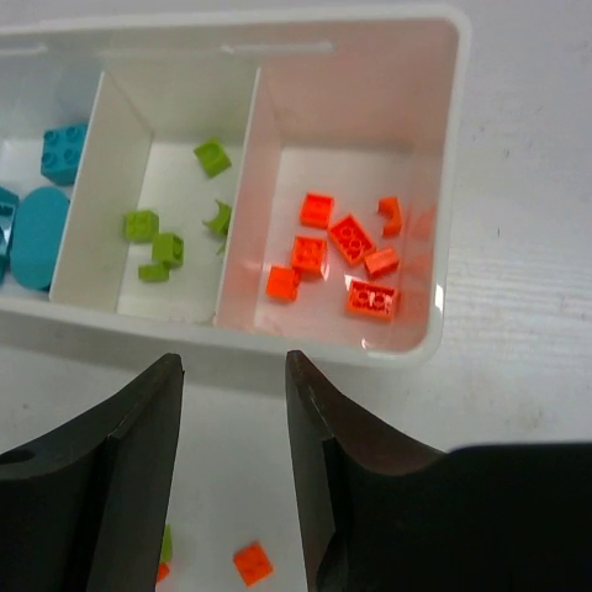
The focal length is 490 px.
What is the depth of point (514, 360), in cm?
24.1
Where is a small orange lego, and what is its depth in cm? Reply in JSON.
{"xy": [317, 206], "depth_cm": 26.9}
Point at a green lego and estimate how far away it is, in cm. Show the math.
Position in the image: (213, 159)
Opposite edges: (205, 143), (220, 171)
Apparent size = √((220 − 205)² + (171 − 143)²) = 32 px
True size ≈ 2.0 cm
Distance from the camera = focal length × true size ÷ apparent size = 490 × 2.0 ÷ 32 = 30.6 cm
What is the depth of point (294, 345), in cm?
17.4
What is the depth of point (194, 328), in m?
0.19
